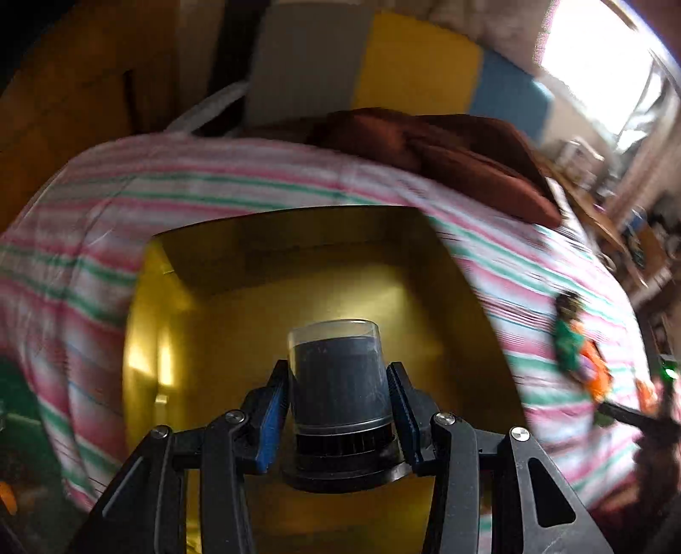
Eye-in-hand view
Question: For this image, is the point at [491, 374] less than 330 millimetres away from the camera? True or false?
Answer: true

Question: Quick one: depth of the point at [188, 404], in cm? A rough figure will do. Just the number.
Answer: 17

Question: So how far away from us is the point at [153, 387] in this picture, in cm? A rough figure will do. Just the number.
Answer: 16

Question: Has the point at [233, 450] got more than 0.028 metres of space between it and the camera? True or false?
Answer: true

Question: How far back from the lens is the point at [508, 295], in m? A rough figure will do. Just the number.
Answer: 0.30

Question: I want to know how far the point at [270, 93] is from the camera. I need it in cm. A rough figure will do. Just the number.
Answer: 68

